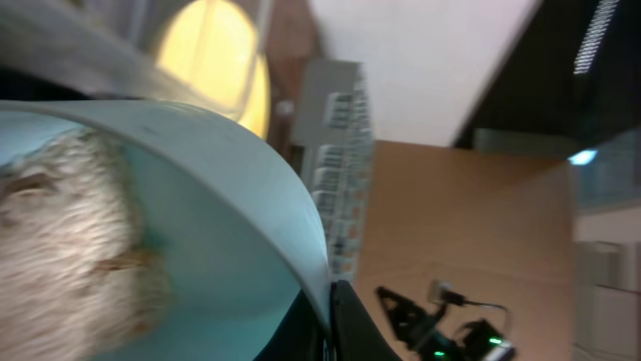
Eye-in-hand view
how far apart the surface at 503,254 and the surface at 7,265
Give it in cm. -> roughly 121.5 centimeters
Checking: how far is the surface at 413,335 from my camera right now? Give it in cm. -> roughly 52.3 centimeters
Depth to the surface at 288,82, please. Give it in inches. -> roughly 20.6 inches
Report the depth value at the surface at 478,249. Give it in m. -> roughly 1.091 meters
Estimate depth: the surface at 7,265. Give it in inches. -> roughly 4.2 inches
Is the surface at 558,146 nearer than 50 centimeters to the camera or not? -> no
